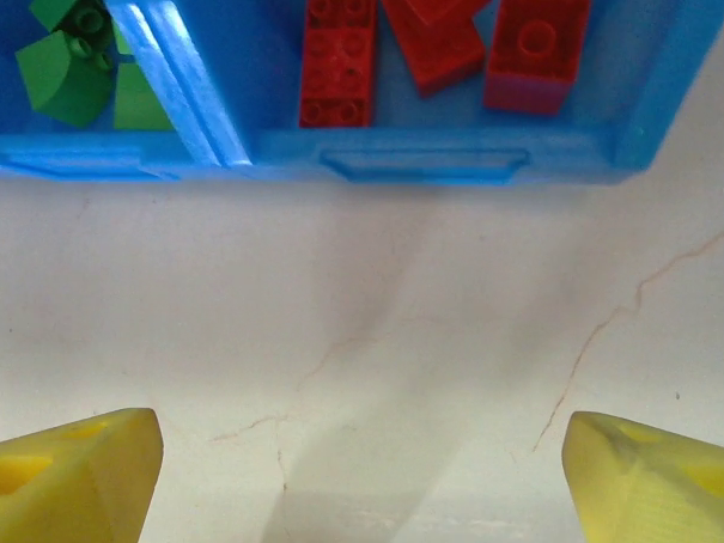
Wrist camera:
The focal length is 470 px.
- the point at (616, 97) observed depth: 15 centimeters.
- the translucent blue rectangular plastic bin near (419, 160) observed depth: 17 centimeters.
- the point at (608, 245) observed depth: 21 centimeters.
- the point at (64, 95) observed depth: 23 centimeters.
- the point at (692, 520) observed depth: 6 centimeters.
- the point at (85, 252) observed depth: 26 centimeters.
